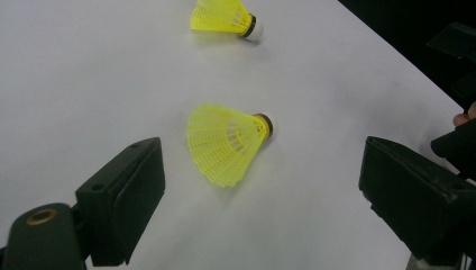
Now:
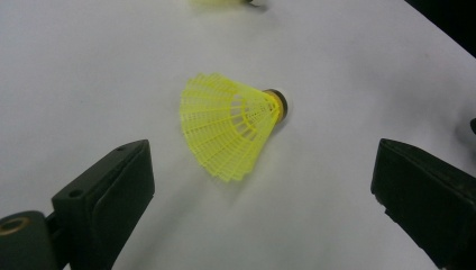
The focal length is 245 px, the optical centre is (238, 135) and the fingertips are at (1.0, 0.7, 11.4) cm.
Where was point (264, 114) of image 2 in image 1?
[253, 134]
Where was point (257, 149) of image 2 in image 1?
[247, 161]
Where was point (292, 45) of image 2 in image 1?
[280, 75]
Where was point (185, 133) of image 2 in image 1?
[190, 147]
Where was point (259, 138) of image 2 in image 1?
[249, 153]
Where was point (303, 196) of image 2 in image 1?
[286, 200]
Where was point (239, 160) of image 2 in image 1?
[233, 170]
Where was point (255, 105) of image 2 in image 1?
[246, 126]
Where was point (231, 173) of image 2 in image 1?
[226, 181]
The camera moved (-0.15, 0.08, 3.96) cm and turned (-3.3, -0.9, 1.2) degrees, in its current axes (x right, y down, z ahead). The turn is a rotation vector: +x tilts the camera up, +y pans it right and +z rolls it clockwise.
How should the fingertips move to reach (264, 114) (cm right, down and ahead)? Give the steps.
Same point in image 1: (253, 134)
Lens distortion: small
With the camera's turn undone = (253, 134) rotated by (3.3, 0.9, -1.2) degrees = (257, 120)
Parallax in x = 257 − 264 = -7 px, too small to triangulate
Estimated depth ≈ 15.7 cm
Right of the camera = (x − centre x) × depth / focal length = (264 − 238) × 15.7 / 245 = 1.7 cm
Down from the camera = (y − centre y) × depth / focal length = (114 − 135) × 15.7 / 245 = -1.3 cm
From the fingertips = (right, down, depth) − fingertips = (1.7, -1.3, 15.7) − (1.0, 0.7, 11.4) = (0.7, -2.0, 4.3) cm
If I closed now, would that point be between the fingertips? no
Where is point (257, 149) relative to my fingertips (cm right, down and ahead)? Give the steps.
Same point in image 1: (247, 161)
Lens distortion: small
With the camera's turn undone = (247, 161) rotated by (3.3, 0.9, -1.2) degrees = (251, 147)
Parallax in x = 251 − 257 = -6 px, too small to triangulate
Estimated depth ≈ 15.4 cm
Right of the camera = (x − centre x) × depth / focal length = (257 − 238) × 15.4 / 245 = 1.2 cm
Down from the camera = (y − centre y) × depth / focal length = (149 − 135) × 15.4 / 245 = 0.9 cm
From the fingertips = (right, down, depth) − fingertips = (1.2, 0.9, 15.4) − (1.0, 0.7, 11.4) = (0.2, 0.2, 4.0) cm
If I closed now, would that point be between the fingertips? no
